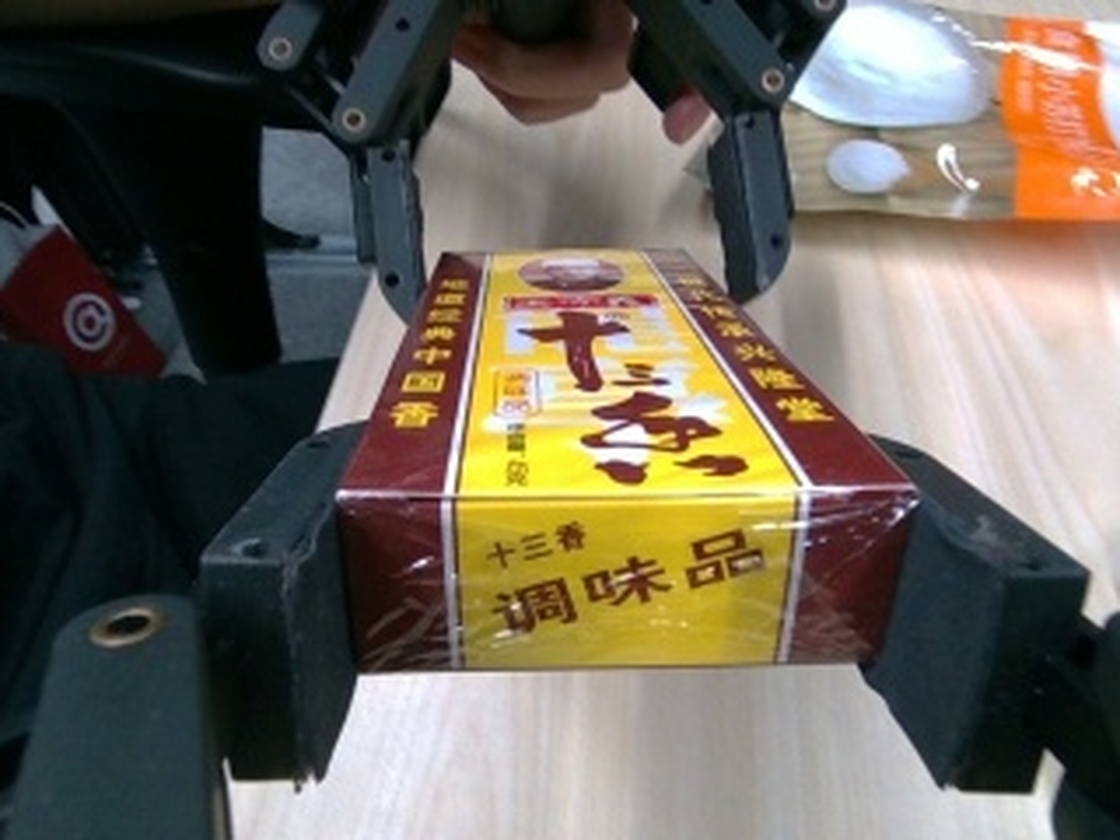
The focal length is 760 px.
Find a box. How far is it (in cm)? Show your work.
Position in the image: (624, 502)
Edge pixels: (353, 463), (878, 453)
Size in the image = √((878 - 353)² + (463 - 453)²) = 525 px
True size ≈ 5.7 cm
Distance from the camera = focal length × true size / size in the image = 760 × 5.7 / 525 = 8.3 cm
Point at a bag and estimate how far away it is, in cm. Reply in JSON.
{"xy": [26, 285], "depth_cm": 108.9}
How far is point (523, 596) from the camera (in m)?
0.080
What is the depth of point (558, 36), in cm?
21.5
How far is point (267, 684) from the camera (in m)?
0.068
